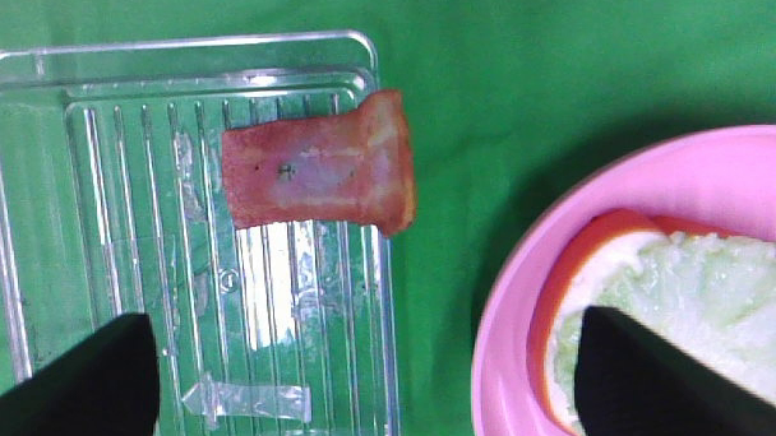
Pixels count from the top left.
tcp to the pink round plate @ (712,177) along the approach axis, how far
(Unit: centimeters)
13.2 cm
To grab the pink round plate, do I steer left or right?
Right
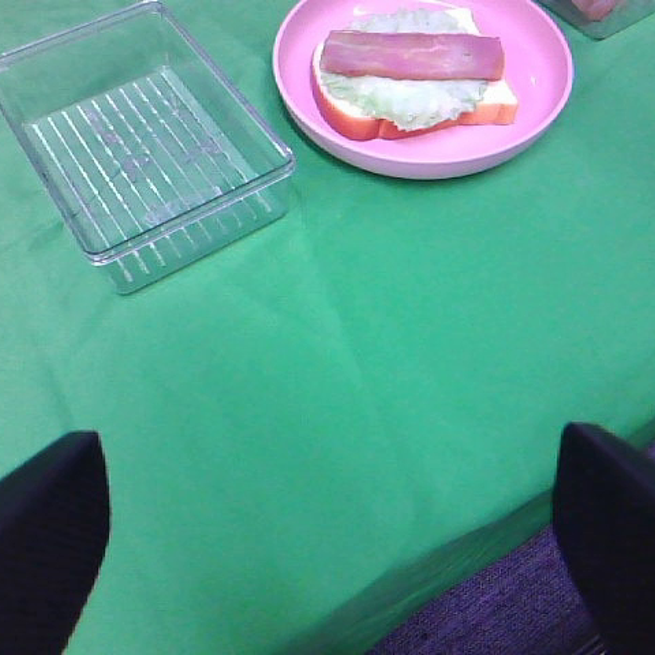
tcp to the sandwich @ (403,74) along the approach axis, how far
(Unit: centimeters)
39.1 cm
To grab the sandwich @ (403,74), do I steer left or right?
Right
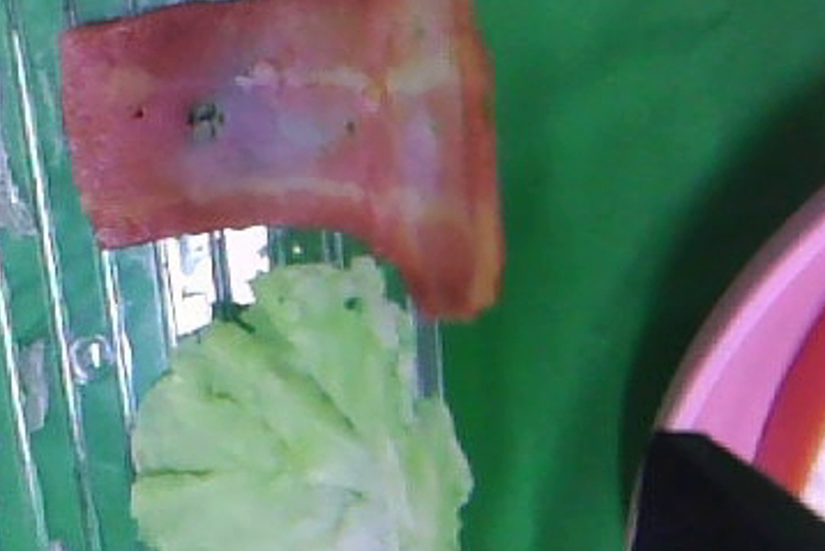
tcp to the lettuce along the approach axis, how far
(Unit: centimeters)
8.0 cm
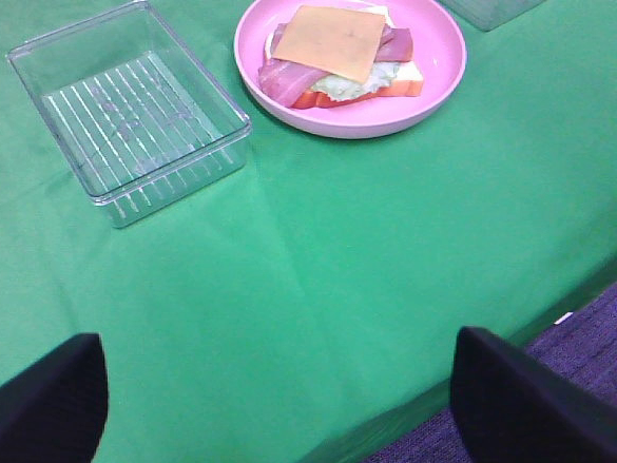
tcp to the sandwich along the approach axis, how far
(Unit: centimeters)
38.3 cm
